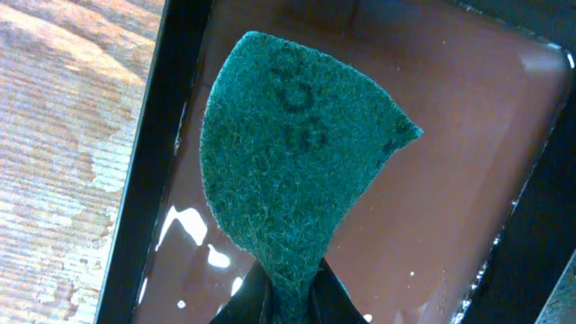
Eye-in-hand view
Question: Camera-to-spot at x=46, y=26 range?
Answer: Roughly 12.6 cm

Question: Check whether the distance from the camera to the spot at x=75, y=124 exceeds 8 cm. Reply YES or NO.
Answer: YES

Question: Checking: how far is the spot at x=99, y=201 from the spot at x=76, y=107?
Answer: Roughly 4.6 cm

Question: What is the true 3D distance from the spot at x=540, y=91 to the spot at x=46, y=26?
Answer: Roughly 23.1 cm

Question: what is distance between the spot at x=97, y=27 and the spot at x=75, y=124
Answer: Roughly 4.6 cm

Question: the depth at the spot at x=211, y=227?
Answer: Roughly 14.5 cm

